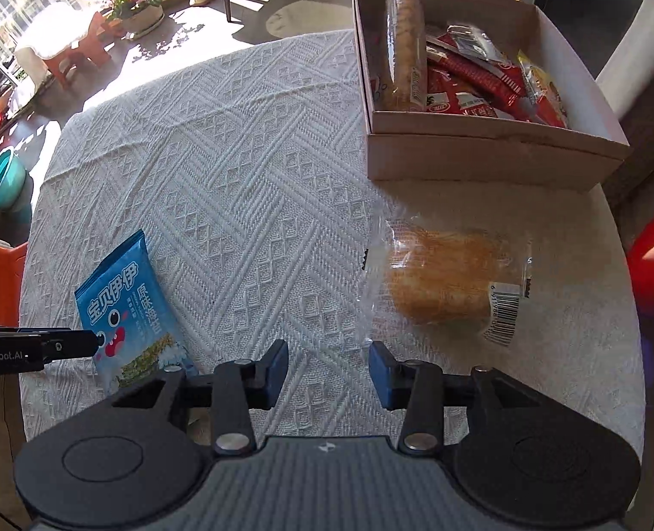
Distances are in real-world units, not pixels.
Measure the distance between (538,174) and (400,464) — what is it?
225 mm

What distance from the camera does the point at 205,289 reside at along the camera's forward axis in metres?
0.208

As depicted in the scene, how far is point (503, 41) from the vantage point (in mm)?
241

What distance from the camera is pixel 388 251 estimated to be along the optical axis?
0.666 ft

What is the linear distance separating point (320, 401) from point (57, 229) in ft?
1.020

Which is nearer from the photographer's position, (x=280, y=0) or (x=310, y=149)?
(x=310, y=149)

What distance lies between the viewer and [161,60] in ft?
3.690

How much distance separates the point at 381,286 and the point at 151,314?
0.503 ft

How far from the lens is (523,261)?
191mm

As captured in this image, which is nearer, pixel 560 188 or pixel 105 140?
pixel 560 188

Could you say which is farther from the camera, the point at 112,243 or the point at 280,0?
the point at 280,0

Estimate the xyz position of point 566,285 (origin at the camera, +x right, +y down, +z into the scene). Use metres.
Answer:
(0.173, 0.013, 0.183)

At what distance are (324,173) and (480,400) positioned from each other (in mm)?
188

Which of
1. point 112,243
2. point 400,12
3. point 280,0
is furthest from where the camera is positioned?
point 280,0

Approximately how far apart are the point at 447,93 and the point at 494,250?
12.8 centimetres

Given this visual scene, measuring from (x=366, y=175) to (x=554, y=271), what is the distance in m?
0.154

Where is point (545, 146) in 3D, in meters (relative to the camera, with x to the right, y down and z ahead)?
(0.140, -0.077, 0.160)

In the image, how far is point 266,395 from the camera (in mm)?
91

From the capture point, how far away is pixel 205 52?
3.556ft

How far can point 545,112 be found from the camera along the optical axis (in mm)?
181

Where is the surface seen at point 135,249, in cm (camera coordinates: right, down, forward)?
(-14.4, -1.3, 20.9)

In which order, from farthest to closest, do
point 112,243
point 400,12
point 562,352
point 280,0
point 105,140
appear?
point 280,0 → point 105,140 → point 112,243 → point 400,12 → point 562,352

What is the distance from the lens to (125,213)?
0.772 ft
